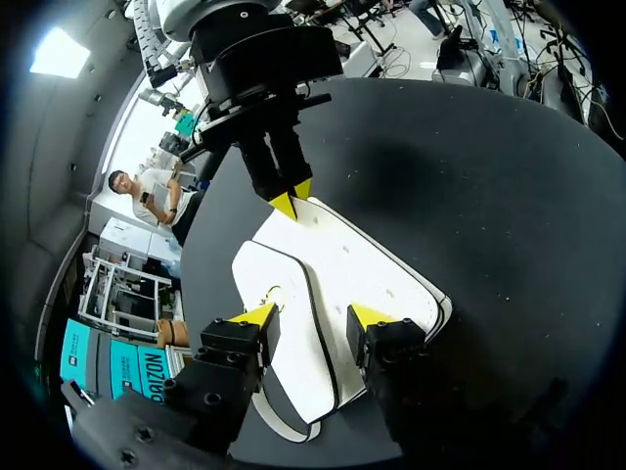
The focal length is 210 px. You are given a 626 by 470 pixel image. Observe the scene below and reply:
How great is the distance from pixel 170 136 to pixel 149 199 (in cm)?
356.4

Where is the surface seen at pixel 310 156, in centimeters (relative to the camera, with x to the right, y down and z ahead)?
(-0.3, -10.7, 27.7)

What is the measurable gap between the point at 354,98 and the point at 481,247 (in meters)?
0.259

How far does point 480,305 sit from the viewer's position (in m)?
0.098

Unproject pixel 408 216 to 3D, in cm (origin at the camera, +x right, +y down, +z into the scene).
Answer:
(7.9, -1.3, 15.8)

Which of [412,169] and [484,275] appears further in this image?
[412,169]

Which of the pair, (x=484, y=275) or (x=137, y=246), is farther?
(x=137, y=246)

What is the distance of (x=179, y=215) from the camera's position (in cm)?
138.4

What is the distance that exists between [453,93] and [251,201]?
1.148 ft

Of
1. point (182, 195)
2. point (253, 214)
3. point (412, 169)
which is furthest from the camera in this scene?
point (182, 195)

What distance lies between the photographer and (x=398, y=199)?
0.168 m

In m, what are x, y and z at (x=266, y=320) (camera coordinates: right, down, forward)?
(-0.024, 0.046, 0.099)

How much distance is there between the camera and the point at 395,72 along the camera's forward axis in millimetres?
1296

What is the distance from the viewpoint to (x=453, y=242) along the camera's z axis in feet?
0.413

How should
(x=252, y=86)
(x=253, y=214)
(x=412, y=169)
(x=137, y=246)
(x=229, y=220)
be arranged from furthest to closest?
(x=137, y=246)
(x=229, y=220)
(x=253, y=214)
(x=412, y=169)
(x=252, y=86)

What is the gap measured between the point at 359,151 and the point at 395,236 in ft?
0.363

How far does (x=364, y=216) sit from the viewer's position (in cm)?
18.8

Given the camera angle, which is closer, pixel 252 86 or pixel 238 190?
pixel 252 86

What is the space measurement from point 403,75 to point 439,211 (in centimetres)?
180.4

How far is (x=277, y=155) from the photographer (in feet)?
0.556

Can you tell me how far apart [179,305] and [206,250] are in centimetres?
345.4

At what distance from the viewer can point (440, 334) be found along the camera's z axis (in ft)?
0.365

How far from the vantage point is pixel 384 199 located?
0.178 metres
